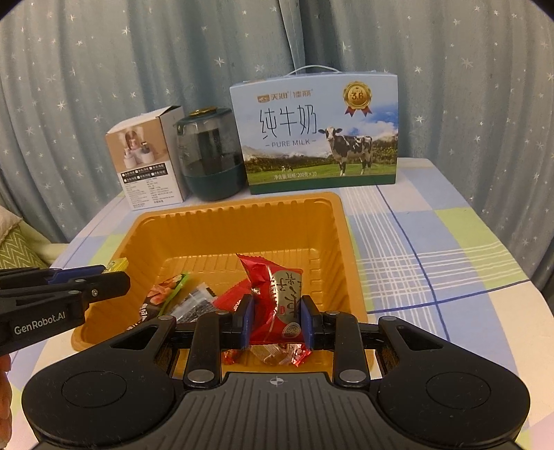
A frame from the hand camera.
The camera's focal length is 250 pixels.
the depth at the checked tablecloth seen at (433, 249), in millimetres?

About 295 mm from the camera.

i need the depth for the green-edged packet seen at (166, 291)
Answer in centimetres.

Close to 26.8 cm.

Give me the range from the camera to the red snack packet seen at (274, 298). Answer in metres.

The camera is 0.132 m from the red snack packet seen at (274, 298).

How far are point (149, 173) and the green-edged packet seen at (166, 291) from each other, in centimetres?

Somewhere around 29.2 cm.

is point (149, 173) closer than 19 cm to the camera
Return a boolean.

false

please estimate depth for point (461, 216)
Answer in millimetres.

Its depth is about 334 mm.

